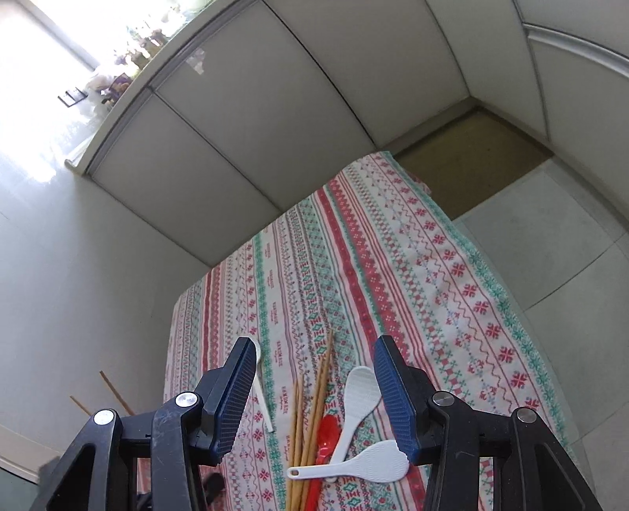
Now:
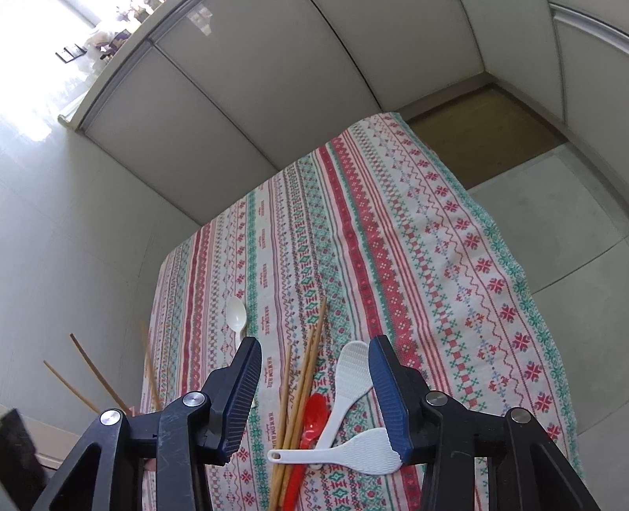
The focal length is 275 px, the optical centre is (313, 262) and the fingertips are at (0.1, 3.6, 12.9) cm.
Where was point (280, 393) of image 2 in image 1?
[295, 418]
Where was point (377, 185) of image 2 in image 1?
[371, 224]
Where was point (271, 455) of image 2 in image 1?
[290, 472]
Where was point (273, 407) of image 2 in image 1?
[290, 431]
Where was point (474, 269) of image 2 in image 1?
[461, 295]
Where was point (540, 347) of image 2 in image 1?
[525, 358]
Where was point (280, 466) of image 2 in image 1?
[298, 482]
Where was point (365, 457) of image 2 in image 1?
[375, 466]
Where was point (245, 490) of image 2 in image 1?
[266, 507]
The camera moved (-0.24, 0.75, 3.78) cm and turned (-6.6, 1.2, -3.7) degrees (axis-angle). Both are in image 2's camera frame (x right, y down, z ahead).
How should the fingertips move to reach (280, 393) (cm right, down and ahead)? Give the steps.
Match in image 1: (295, 418)
Lens distortion: too large to triangulate
Depth: about 27.3 cm
Right of the camera: about -3.6 cm
Down from the camera: about 14.3 cm
Offset = (right, down, depth) - fingertips = (-3.6, 14.3, 27.3) - (0.1, 3.6, 12.9) = (-3.7, 10.7, 14.4) cm
Between the fingers? no
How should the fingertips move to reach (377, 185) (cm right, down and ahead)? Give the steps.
Match in image 1: (371, 224)
Lens distortion: too large to triangulate
Depth: about 34.4 cm
Right of the camera: about 8.3 cm
Down from the camera: about -10.1 cm
Offset = (right, down, depth) - fingertips = (8.3, -10.1, 34.4) - (0.1, 3.6, 12.9) = (8.2, -13.7, 21.5) cm
Between the fingers? no
